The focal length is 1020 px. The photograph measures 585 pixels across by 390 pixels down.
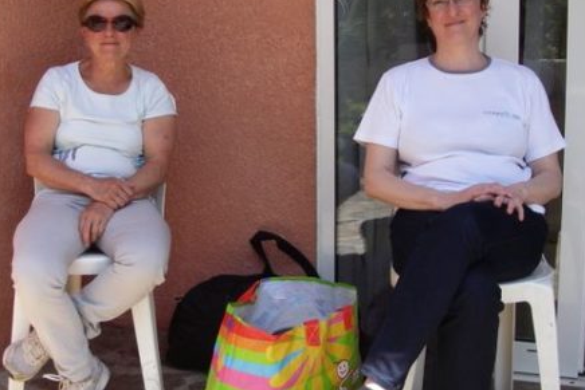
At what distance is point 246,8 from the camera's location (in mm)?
3825

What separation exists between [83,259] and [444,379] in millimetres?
1204

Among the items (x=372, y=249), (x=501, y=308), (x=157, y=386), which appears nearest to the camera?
(x=501, y=308)

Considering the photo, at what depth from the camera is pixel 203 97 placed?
3944mm

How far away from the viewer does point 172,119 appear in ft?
11.5

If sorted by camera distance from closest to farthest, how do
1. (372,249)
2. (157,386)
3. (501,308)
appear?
(501,308) → (157,386) → (372,249)

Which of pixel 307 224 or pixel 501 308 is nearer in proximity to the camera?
pixel 501 308

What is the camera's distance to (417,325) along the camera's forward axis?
2.64 meters

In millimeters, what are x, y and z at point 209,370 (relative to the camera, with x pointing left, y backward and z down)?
(269, -3294, 573)

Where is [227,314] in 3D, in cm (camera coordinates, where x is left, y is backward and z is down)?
(20, -304, 36)

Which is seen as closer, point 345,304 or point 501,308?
point 501,308

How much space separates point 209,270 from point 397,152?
3.94 feet

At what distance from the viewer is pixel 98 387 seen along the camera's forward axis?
326cm

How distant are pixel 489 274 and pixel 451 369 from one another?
278 mm

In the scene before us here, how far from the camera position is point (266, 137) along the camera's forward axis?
12.7 ft

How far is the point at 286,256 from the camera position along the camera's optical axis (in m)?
3.91

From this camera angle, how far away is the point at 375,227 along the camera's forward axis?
383 cm

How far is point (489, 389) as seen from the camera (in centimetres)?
273

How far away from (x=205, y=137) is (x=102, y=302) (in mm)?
1026

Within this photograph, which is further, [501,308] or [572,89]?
[572,89]

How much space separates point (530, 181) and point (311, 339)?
2.60ft

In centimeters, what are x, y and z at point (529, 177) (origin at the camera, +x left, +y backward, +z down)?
(-72, -310, -5)

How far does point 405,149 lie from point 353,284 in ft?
3.03
